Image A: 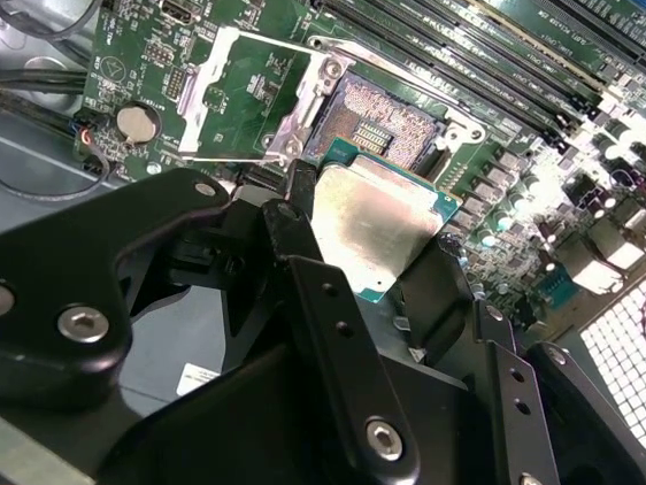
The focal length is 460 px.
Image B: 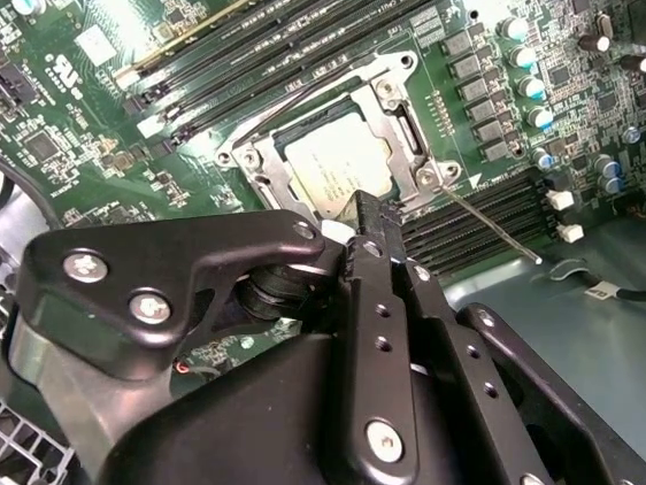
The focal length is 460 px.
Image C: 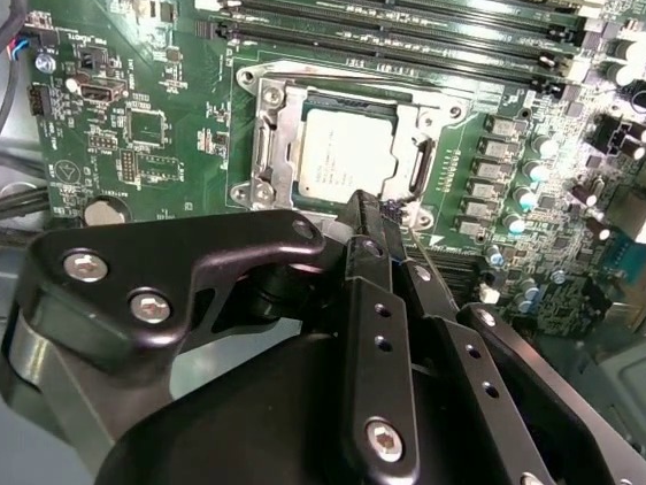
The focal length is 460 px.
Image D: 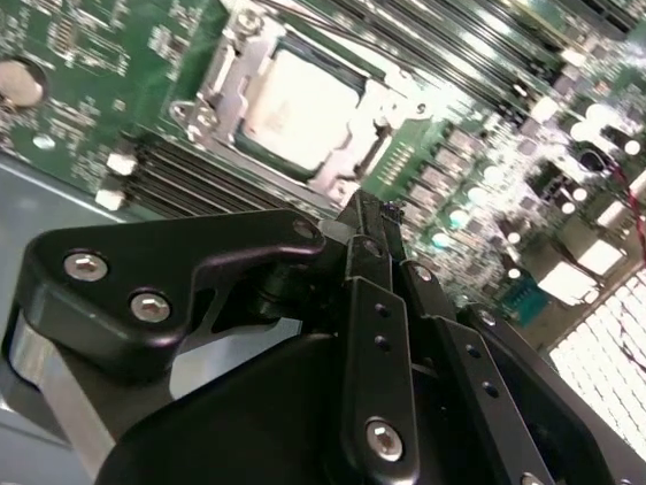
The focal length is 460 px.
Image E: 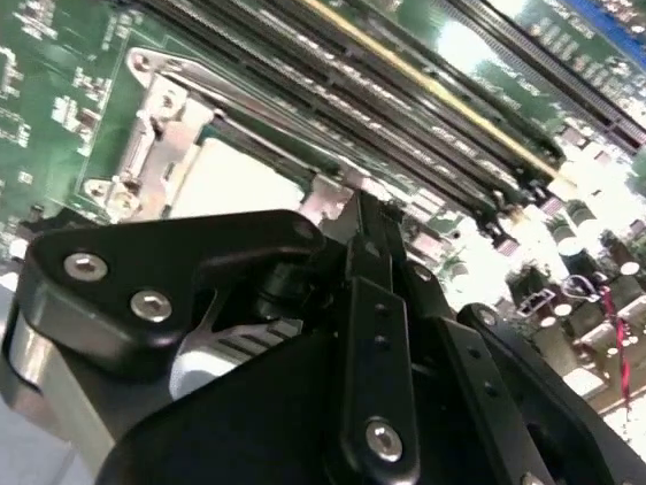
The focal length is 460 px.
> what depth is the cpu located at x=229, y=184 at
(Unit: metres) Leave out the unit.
0.162
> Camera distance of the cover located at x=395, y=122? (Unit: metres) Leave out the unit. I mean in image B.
0.202
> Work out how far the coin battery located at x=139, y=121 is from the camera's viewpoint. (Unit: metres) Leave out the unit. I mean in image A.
0.238
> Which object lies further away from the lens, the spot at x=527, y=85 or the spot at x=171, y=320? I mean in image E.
spot at x=527, y=85
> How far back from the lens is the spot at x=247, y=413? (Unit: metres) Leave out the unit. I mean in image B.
0.066
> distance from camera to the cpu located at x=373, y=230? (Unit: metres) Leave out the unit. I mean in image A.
0.153
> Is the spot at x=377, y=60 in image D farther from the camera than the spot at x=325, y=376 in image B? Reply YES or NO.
YES
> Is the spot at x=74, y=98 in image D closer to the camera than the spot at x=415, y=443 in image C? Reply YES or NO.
NO
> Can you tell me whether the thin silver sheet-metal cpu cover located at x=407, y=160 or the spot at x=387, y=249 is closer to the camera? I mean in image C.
spot at x=387, y=249
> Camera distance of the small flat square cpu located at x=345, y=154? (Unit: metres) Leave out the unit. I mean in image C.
0.208
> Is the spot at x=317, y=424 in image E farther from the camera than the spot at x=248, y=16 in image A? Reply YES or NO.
NO
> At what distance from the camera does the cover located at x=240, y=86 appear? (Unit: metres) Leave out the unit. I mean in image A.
0.230
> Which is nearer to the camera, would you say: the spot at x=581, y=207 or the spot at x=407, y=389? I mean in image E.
spot at x=407, y=389
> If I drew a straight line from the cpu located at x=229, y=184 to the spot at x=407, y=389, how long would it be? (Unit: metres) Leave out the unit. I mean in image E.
0.109
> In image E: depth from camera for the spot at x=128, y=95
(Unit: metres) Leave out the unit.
0.154
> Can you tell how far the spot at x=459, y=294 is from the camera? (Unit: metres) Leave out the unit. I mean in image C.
0.251
